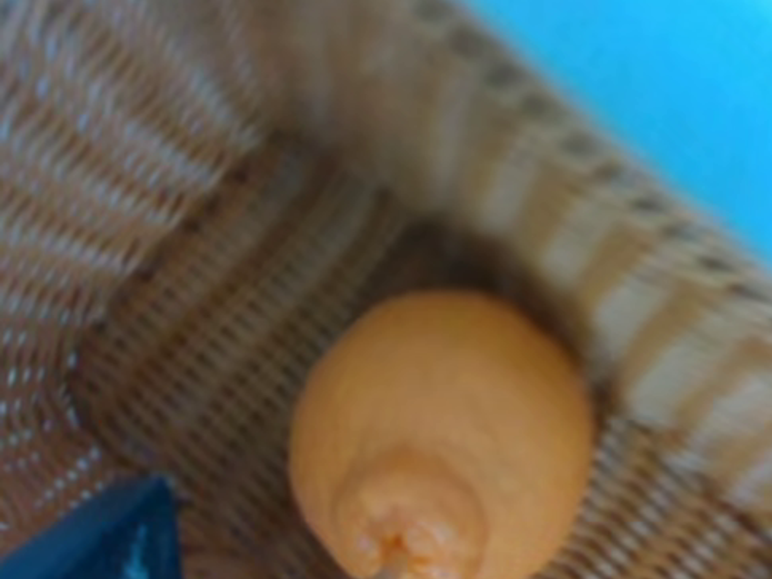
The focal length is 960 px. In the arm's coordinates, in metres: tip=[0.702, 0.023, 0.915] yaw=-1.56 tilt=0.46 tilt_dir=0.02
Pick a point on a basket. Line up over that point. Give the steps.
Basket: at (239, 54)
Going straight down, the gripper lands at: (526, 450)
Gap right in the picture ≈ -0.079 m
Gap up in the picture ≈ 0.109 m
Picture right, in the arm's axes = (cos(yaw), sin(yaw)) = (cos(-1.56), sin(-1.56)) = (0.011, -1.000)
Picture up, in the arm's axes = (-sin(yaw), cos(yaw)) = (1.000, 0.011)
Move = gap right × picture right + gap up × picture up = -0.079 × (0.011, -1.000) + 0.109 × (1.000, 0.011) = (0.108, 0.080) m
Goal = tip + move = (0.702, 0.023) + (0.108, 0.080) = (0.810, 0.103) m
Length of the move = √(0.108² + 0.080²) = 0.134 m
Lined up already (within 0.02 m)? 0.134 ≥ 0.02, so no
